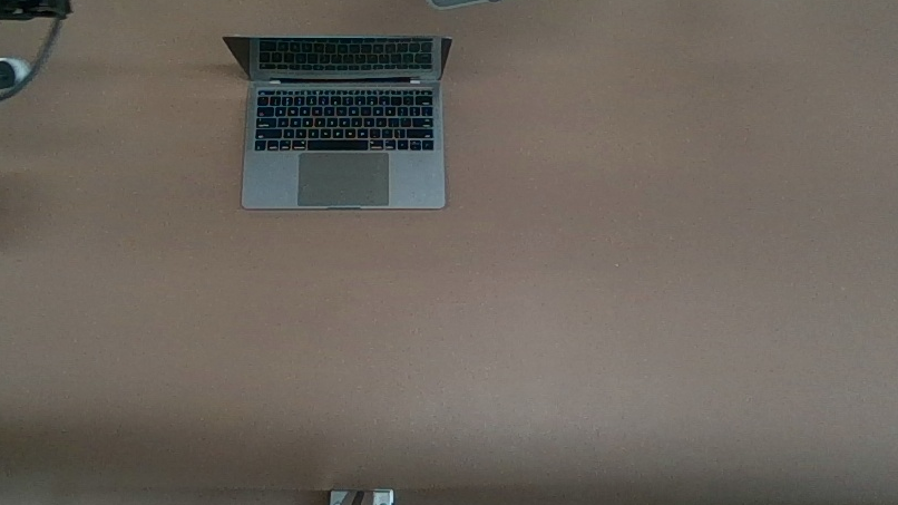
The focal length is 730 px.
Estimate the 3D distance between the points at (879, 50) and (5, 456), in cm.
145.4
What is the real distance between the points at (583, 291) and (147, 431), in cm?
64.0
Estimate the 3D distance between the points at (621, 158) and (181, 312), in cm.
69.7
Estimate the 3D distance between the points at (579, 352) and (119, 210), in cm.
70.4
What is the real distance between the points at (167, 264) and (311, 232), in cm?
21.5
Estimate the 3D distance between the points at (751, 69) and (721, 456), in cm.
59.2
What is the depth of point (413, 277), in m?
1.062
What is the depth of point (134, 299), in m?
1.048
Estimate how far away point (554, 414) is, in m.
0.997
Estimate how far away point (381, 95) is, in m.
1.142
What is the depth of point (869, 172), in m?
1.111
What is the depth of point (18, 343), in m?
1.028
